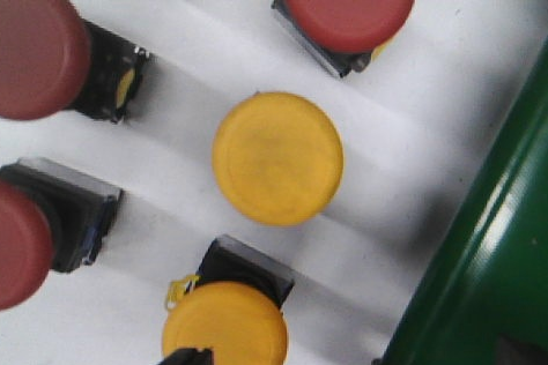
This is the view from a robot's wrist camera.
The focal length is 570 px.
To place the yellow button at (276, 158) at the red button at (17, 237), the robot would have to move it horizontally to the left in the image.
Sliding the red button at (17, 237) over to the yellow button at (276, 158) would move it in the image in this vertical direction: up.
